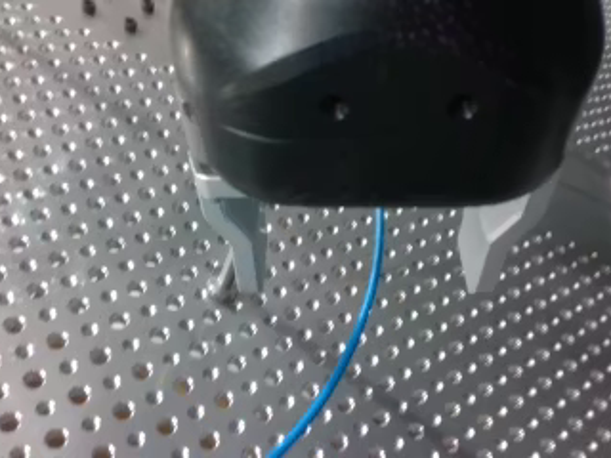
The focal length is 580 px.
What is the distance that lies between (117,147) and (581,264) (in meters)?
0.332

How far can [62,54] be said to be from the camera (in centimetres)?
38.0

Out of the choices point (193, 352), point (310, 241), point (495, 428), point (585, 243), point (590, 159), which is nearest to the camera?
point (193, 352)

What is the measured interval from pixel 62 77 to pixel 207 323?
0.622ft

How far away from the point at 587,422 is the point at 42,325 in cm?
30.2

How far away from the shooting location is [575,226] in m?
0.452

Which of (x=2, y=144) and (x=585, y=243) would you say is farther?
(x=585, y=243)

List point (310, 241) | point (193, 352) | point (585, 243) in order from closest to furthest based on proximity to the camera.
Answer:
point (193, 352) → point (310, 241) → point (585, 243)

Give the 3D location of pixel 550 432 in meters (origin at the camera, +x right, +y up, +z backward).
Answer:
(0.139, -0.115, -0.324)

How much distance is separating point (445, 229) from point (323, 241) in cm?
9.7

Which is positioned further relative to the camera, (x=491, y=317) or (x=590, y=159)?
(x=590, y=159)

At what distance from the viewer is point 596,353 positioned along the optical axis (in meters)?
0.376

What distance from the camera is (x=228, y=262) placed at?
297mm

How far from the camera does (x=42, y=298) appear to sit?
0.908 ft

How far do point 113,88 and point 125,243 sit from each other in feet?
0.401

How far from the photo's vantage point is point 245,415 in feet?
0.899

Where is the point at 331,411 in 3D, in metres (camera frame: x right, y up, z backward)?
(0.013, -0.091, -0.289)

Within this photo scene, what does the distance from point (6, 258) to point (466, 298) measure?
0.261 metres

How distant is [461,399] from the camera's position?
0.318 metres

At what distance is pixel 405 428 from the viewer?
29.7cm

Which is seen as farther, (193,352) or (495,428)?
(495,428)

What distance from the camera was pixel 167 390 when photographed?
269 mm

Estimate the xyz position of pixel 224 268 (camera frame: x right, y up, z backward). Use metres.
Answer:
(-0.042, -0.020, -0.299)
